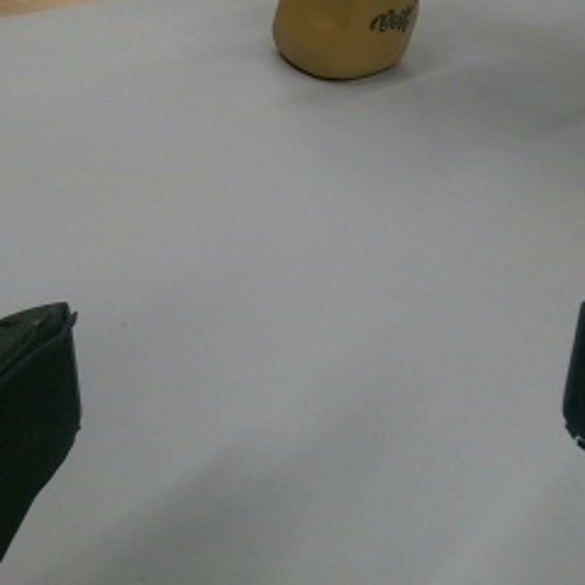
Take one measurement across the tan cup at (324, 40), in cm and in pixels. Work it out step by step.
Physical size ≈ 7.7 cm
Endpoints: (276, 40), (408, 40)
Size in the image = 408 - 276 = 132 px
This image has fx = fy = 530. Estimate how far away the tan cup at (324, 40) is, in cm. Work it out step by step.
Distance from the camera = focal length · physical size / size in the image = 530 · 7.7 / 132 = 30.9 cm
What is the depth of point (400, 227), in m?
0.218
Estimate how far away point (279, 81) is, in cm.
30.2
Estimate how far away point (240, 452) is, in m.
0.144
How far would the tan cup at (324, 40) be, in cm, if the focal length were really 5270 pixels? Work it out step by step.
Distance from the camera = focal length · physical size / size in the image = 5270 · 7.7 / 132 = 307.4 cm
